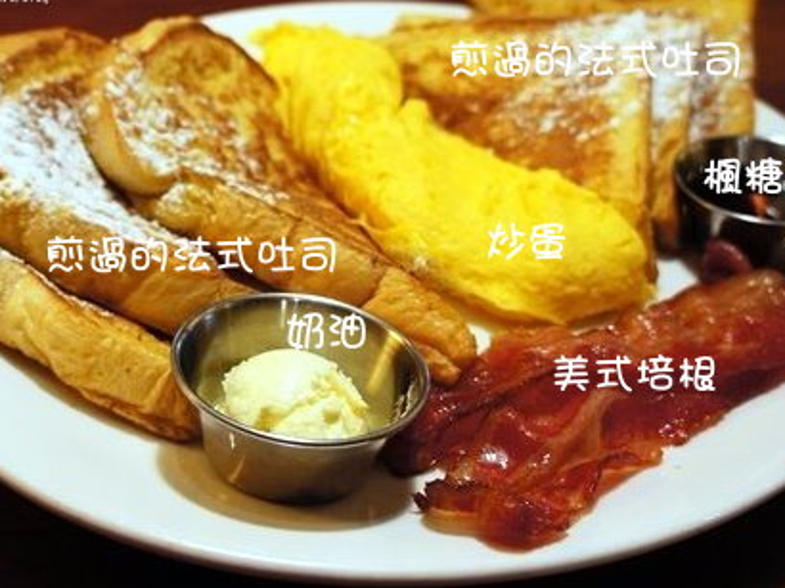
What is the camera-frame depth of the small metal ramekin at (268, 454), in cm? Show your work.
Edge pixels: (176, 381), (430, 381)
Actual size parallel to the image plane ≈ 6.6 cm
Size in pixels = 430 - 176 = 254 px
Focal length ≈ 860 px
Distance from the camera = focal length * actual size / size in pixels = 860 * 6.6 / 254 = 22.3 cm
